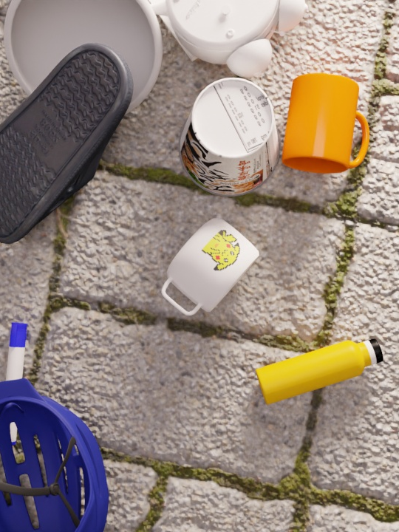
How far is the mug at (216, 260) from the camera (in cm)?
76.3
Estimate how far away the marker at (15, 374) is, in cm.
79.7
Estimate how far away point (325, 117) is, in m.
0.753
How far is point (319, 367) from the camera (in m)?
0.764
